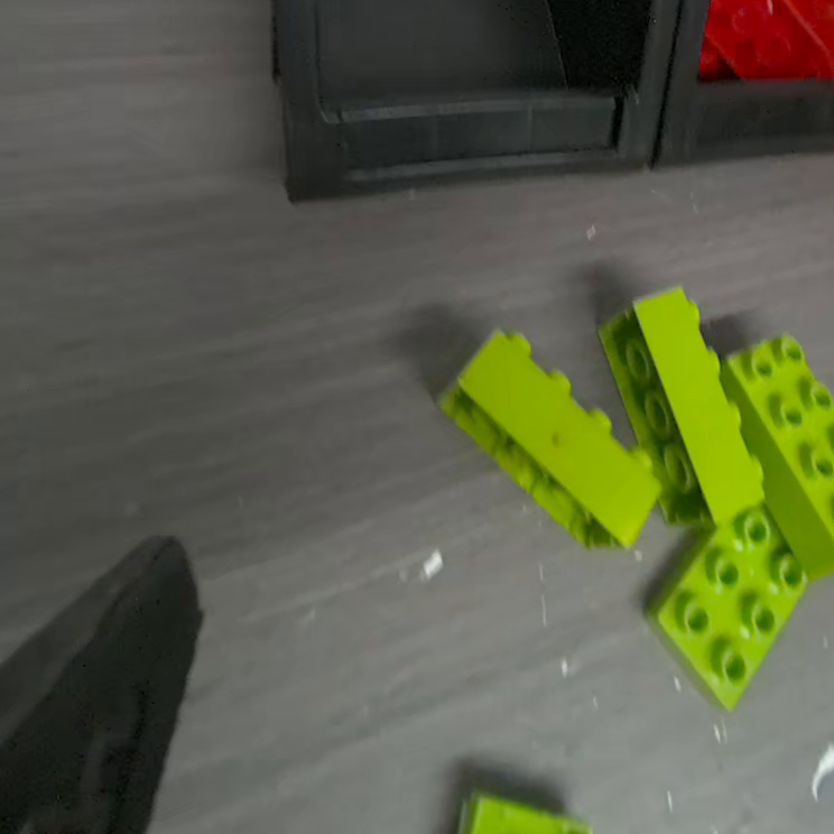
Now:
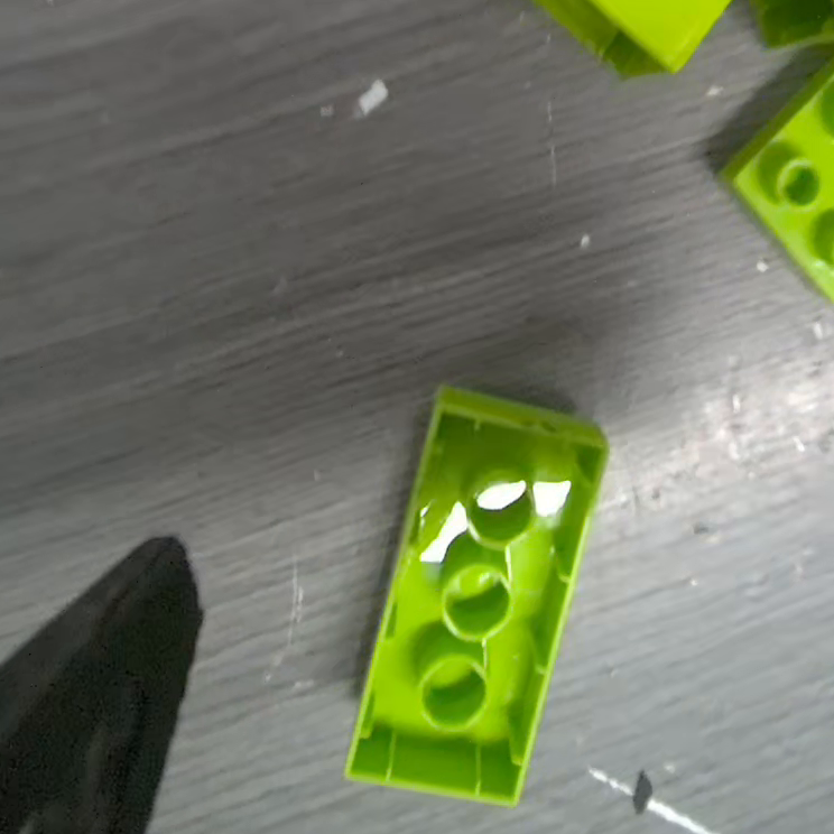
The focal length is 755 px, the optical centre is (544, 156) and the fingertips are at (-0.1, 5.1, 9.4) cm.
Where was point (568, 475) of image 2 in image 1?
out of view
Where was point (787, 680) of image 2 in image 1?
out of view
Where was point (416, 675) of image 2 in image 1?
out of view
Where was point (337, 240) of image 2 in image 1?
[403, 674]
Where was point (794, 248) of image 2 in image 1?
[697, 666]
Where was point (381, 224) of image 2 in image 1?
[432, 660]
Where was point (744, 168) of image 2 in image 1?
[662, 608]
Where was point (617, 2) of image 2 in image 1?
[592, 504]
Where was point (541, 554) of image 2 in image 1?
out of view
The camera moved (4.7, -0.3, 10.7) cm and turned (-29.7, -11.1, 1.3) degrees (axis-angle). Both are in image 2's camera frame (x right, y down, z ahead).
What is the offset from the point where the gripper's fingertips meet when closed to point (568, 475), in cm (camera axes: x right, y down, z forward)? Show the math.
Same point in image 1: out of view, so can't triangulate
Estimated depth ≈ 13.6 cm
Right of the camera ≈ 0.4 cm
Down from the camera ≈ 5.4 cm
From the fingertips = (right, down, depth) - fingertips = (0.4, 5.4, 13.6) - (-0.1, 5.1, 9.4) = (0.5, 0.3, 4.2) cm
Between the fingers? no
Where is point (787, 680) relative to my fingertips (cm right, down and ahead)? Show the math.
Same point in image 1: out of view, so can't triangulate
Estimated depth ≈ 15.6 cm
Right of the camera ≈ 5.0 cm
Down from the camera ≈ 10.2 cm
From the fingertips = (right, down, depth) - fingertips = (5.0, 10.2, 15.6) - (-0.1, 5.1, 9.4) = (5.1, 5.1, 6.2) cm
Between the fingers? no
